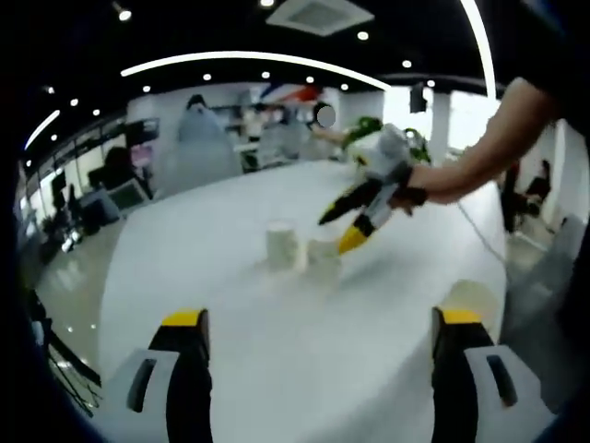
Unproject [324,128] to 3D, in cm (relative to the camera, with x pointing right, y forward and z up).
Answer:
(6.6, 148.0, 81.1)

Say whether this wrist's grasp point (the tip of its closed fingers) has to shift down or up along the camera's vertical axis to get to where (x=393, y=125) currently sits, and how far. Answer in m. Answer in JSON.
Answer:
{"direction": "up", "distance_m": 0.191}

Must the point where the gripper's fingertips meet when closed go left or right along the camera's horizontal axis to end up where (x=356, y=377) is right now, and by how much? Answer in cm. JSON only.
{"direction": "right", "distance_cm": 5.1}

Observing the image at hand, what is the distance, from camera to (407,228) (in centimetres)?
49.8

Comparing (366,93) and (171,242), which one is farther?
(366,93)

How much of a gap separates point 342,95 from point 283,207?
21.974 ft

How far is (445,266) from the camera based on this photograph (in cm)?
35.1

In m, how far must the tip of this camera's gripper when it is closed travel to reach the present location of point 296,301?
0.19

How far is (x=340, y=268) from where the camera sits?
0.37m

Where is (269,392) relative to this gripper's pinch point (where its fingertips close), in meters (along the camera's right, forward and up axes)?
(-0.052, 0.040, -0.142)

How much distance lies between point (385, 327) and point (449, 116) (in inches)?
223.12

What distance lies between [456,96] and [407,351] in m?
5.84

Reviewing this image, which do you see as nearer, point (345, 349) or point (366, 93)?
point (345, 349)

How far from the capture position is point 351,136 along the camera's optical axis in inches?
30.14

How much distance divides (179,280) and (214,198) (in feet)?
1.57

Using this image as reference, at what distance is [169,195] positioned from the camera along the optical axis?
0.79m

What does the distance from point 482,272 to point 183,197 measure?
3.722 ft

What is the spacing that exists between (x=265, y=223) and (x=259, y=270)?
0.19 meters

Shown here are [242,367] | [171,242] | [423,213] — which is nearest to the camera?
[242,367]

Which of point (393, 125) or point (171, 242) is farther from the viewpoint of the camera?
point (171, 242)

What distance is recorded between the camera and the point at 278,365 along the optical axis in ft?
0.66

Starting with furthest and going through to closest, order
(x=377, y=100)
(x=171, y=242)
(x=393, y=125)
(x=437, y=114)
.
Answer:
(x=377, y=100) > (x=437, y=114) > (x=171, y=242) > (x=393, y=125)

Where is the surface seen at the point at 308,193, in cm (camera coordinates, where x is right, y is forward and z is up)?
(-2.9, 73.6, 12.8)

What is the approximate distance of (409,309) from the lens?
0.886 feet

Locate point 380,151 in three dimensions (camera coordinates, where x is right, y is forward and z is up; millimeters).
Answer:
(89, 247, 104)

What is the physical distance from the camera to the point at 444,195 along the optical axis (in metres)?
0.25

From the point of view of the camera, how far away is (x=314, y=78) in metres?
4.75
